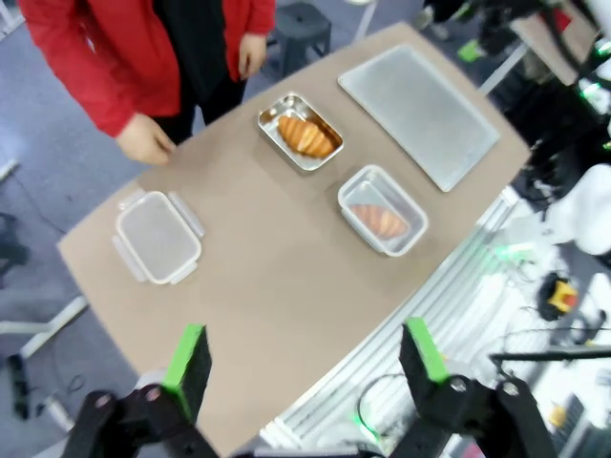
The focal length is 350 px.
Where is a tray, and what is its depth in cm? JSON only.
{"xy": [291, 105], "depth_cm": 78.5}
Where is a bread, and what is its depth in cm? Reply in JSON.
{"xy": [302, 135], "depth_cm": 75.1}
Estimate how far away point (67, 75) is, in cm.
44.8
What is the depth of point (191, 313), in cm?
66.2
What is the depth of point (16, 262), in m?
1.334
